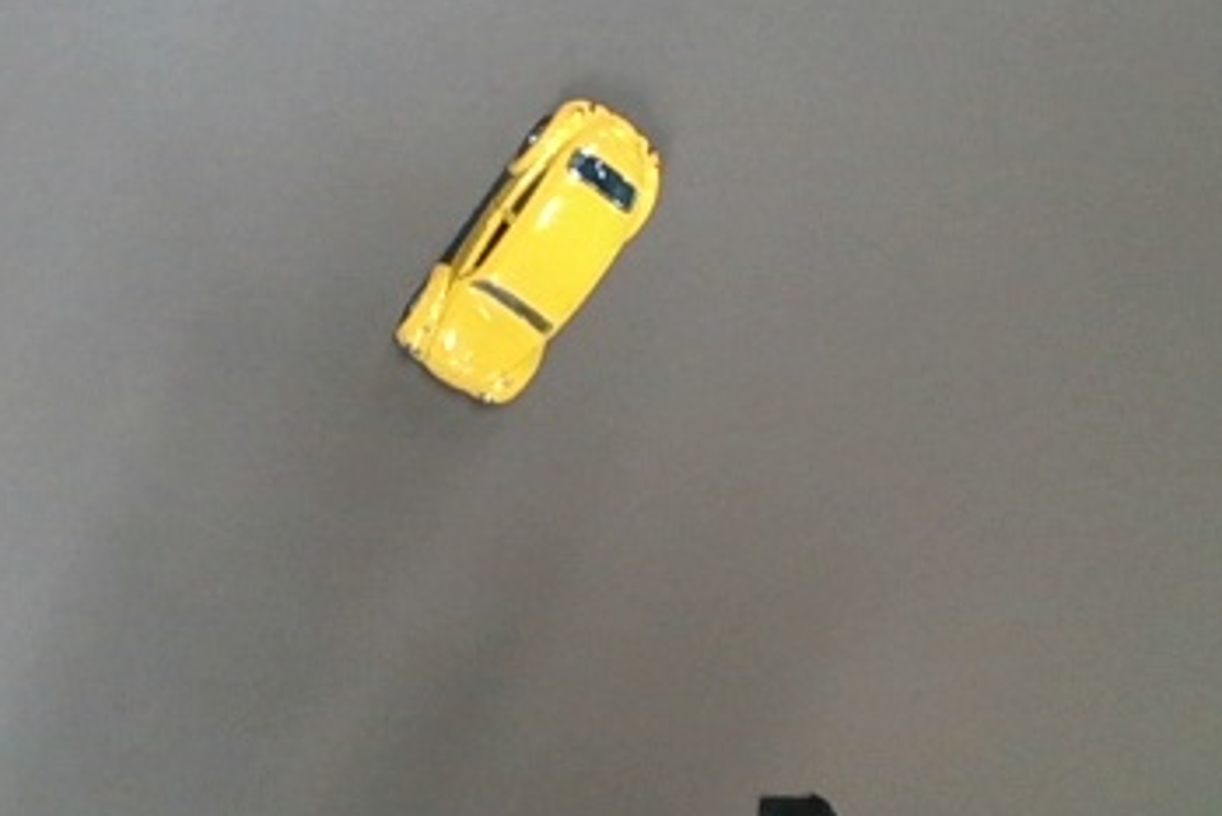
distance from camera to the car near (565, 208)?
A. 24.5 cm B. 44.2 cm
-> B
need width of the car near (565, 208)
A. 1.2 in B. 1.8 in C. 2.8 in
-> B
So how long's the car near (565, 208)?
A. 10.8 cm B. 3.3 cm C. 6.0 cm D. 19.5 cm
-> A
